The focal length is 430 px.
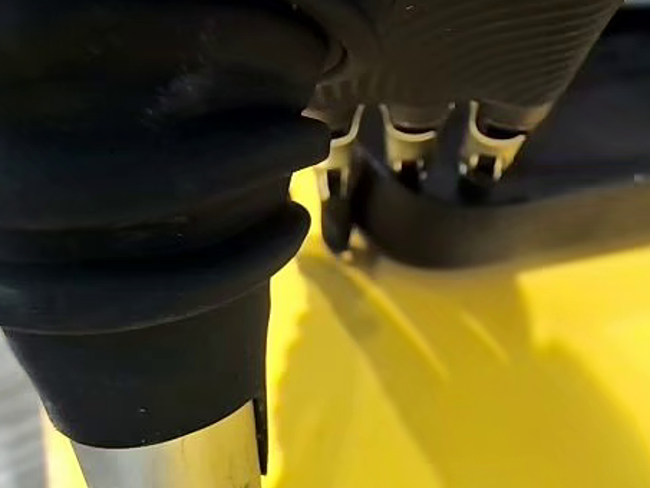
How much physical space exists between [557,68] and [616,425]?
4.40 inches

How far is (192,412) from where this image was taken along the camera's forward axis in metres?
0.062

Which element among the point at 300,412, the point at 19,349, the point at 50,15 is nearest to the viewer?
the point at 50,15

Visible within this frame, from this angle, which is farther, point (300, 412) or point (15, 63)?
point (300, 412)

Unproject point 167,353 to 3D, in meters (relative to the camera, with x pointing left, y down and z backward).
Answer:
(0.021, 0.015, -0.058)

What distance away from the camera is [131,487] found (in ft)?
0.213

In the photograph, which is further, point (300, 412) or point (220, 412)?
point (300, 412)

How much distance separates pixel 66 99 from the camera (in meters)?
0.044

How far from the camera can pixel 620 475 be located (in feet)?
0.378

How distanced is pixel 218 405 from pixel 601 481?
0.115 m

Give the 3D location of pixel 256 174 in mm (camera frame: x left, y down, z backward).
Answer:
(8, -8, -54)

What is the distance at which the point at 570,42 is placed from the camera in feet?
0.225

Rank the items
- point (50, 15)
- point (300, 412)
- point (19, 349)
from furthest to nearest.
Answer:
point (300, 412)
point (19, 349)
point (50, 15)

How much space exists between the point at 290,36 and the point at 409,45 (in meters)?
0.025

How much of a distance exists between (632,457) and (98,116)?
15.4 cm

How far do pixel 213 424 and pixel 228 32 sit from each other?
52mm

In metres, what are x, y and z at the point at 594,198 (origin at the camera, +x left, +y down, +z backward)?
(-0.099, -0.017, -0.156)

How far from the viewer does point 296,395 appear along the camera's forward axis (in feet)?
0.451

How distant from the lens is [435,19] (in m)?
0.064

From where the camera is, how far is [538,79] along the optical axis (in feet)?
0.257

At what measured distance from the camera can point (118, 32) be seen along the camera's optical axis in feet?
0.135

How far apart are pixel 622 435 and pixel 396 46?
13.0 cm

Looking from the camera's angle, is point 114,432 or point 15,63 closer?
point 15,63
